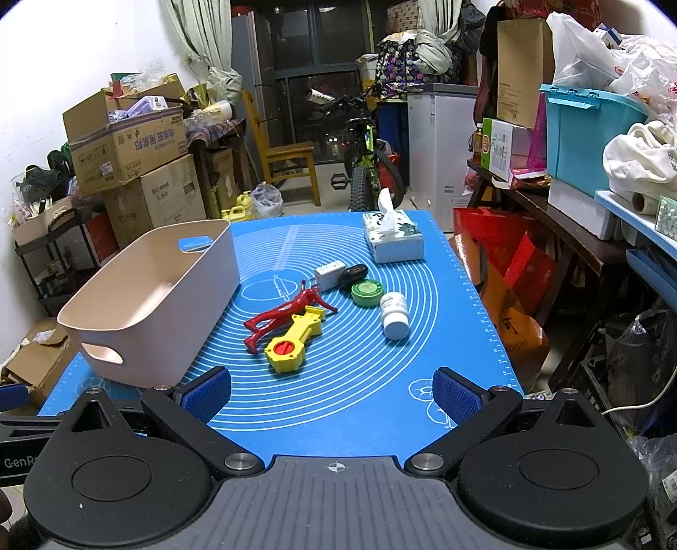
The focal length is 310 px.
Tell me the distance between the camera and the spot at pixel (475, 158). 4.0 feet
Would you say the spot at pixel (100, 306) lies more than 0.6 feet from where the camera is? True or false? true
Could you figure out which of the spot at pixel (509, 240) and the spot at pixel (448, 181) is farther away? the spot at pixel (448, 181)
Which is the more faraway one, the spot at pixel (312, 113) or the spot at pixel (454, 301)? the spot at pixel (312, 113)
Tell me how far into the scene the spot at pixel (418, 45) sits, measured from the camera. 4.9 feet
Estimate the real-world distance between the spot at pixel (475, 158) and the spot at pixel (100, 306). 4.7 feet
